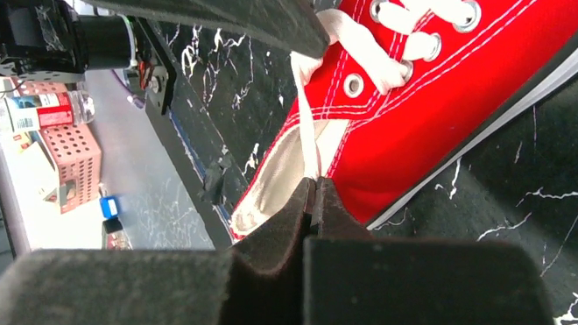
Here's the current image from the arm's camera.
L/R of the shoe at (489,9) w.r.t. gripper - Right.
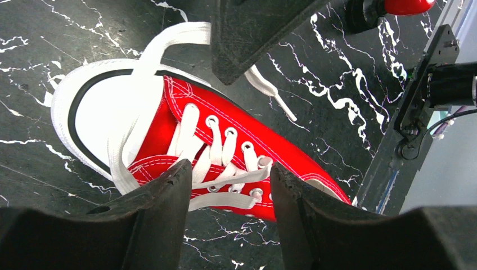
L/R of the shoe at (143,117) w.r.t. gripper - Left.
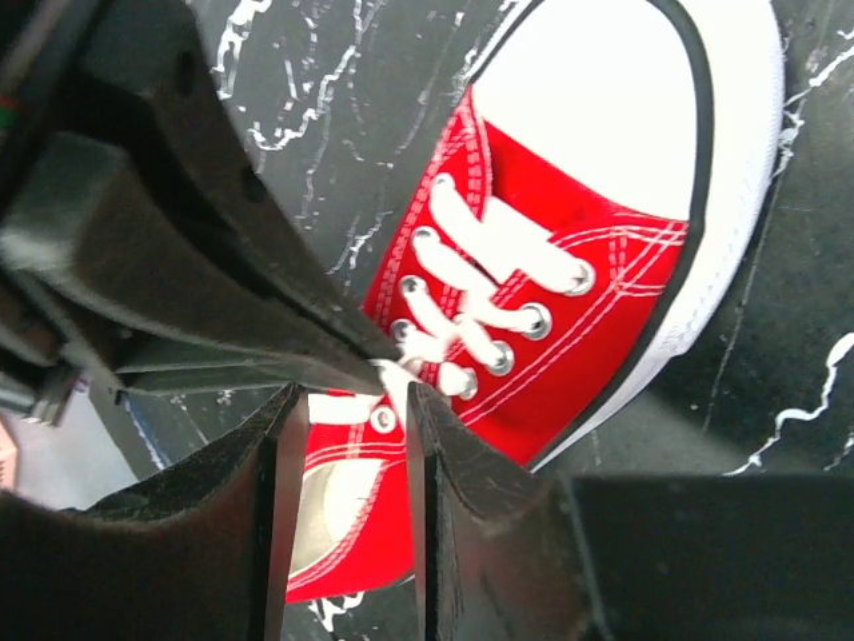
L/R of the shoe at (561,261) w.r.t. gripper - Right.
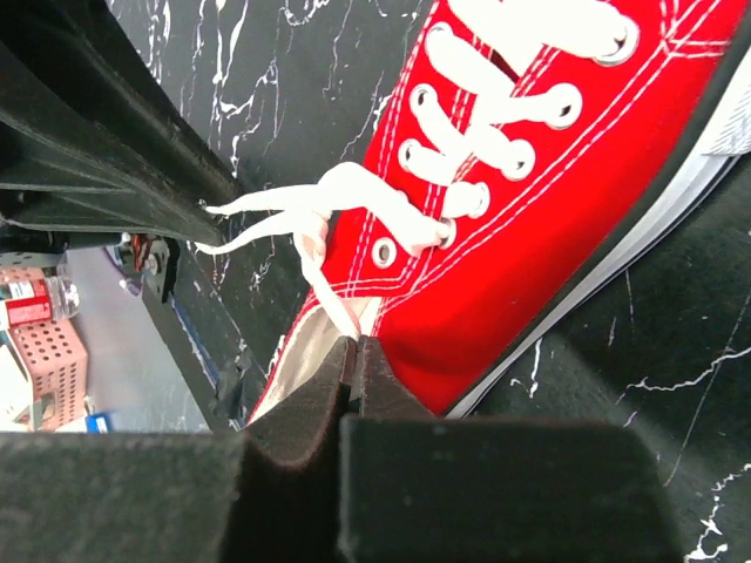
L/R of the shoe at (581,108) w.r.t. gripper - Right.
